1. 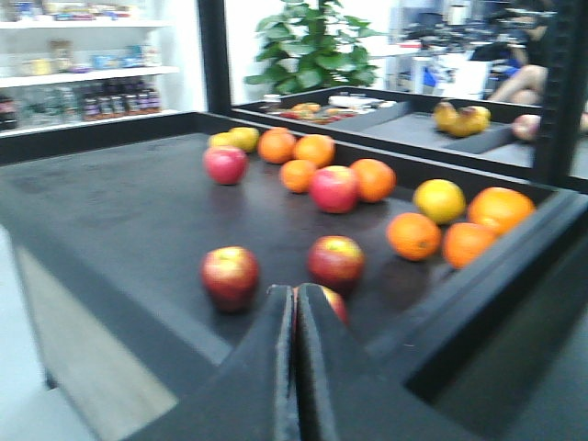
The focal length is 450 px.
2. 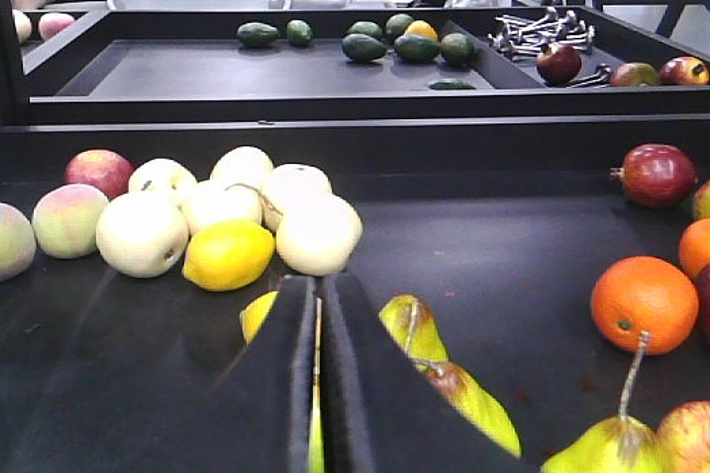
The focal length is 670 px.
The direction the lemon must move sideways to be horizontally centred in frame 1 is left.
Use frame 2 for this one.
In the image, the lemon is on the left.
